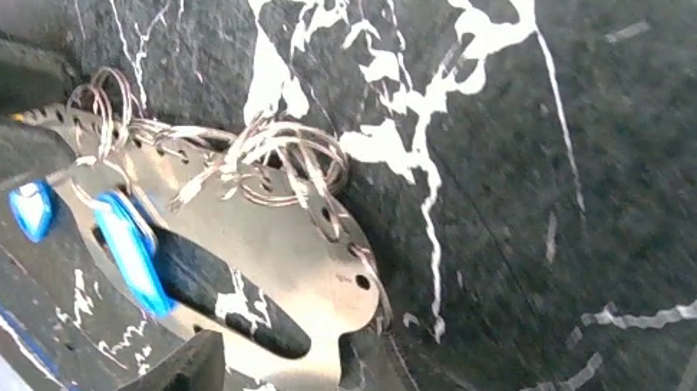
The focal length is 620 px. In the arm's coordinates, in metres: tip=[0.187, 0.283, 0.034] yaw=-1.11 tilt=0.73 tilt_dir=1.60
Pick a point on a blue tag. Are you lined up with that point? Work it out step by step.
Blue tag: pixel (132, 249)
Spot straight below the gripper: (337, 311)
Error right in the image ≈ -0.077 m
Error up in the image ≈ -0.007 m (measured parallel to the ground, though from here the point appears above the landing spot)
Image right, in the arm's axes = (cos(yaw), sin(yaw)) = (cos(-1.11), sin(-1.11)) = (0.445, -0.896)
Image up, in the arm's axes = (-sin(yaw), cos(yaw)) = (0.896, 0.445)
Move = error right × image right + error up × image up = -0.077 × (0.445, -0.896) + (-0.007) × (0.896, 0.445) = (-0.041, 0.066) m
New position = tip + move = (0.187, 0.283) + (-0.041, 0.066) = (0.146, 0.349) m
Distance to move = √((-0.041)² + 0.066²) = 0.078 m
Lined up (within 0.02 m)? 0.078 ≥ 0.02, so no
